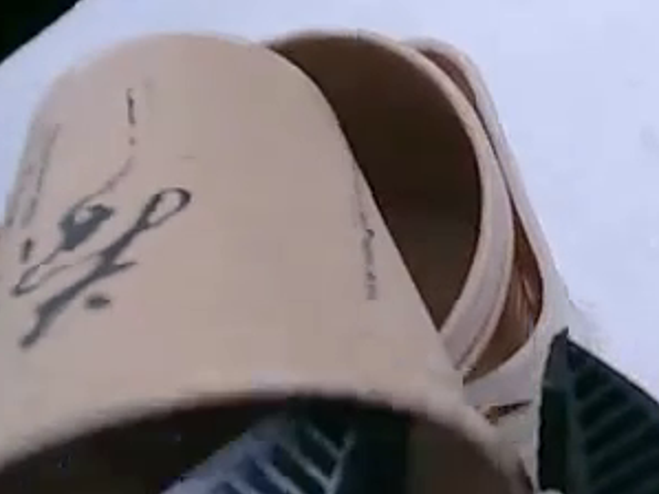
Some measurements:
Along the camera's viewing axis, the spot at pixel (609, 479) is 10.2 cm out.
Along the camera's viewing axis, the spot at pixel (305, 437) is 11.3 cm out.
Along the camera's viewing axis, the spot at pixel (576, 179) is 34.9 cm out.
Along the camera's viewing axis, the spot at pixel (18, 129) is 45.4 cm out.
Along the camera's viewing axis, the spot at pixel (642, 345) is 32.5 cm out.
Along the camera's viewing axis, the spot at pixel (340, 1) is 40.7 cm out.
